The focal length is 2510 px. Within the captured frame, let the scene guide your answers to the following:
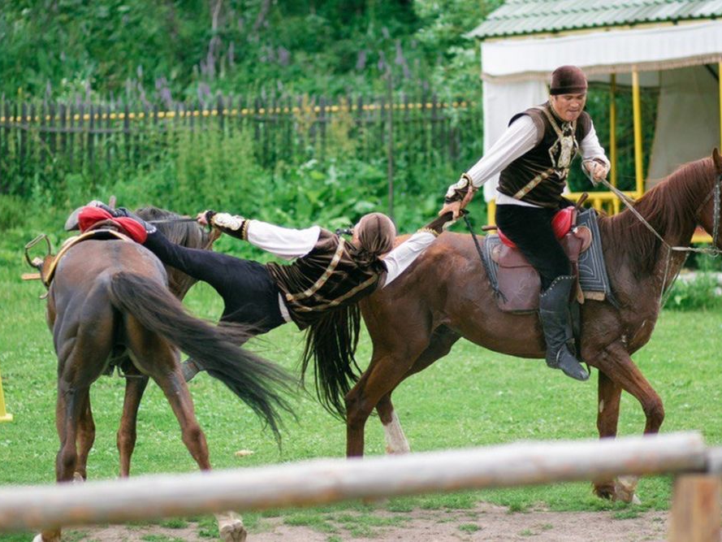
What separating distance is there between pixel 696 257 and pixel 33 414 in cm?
1329

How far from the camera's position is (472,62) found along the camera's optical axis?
3763 centimetres

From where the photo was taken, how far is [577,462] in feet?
18.5

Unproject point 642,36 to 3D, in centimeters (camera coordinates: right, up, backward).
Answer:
(331, 276, -2944)

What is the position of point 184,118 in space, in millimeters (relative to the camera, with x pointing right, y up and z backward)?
(-2432, 2107, -34592)

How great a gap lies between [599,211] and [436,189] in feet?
63.0

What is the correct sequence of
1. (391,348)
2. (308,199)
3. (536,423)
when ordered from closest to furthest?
(391,348) < (536,423) < (308,199)

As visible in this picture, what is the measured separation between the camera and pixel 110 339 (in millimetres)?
11804

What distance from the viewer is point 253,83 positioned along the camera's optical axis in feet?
146

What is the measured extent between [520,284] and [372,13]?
36392 mm

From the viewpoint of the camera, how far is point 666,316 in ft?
88.0

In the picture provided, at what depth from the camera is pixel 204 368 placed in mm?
11781

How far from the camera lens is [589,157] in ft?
47.8

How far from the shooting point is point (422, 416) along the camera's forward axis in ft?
61.3

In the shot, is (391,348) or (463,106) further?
(463,106)

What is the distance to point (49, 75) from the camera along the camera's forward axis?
42464 millimetres

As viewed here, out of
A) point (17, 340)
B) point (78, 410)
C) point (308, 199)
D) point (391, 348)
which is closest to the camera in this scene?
point (78, 410)

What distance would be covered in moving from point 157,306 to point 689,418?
7.40m

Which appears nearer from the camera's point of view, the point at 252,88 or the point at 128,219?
the point at 128,219

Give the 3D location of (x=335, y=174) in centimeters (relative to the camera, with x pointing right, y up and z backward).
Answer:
(-35, 129, -3356)

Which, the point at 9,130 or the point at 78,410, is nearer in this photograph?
the point at 78,410

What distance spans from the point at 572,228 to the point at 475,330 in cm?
84

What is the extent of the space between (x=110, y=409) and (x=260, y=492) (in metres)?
14.1
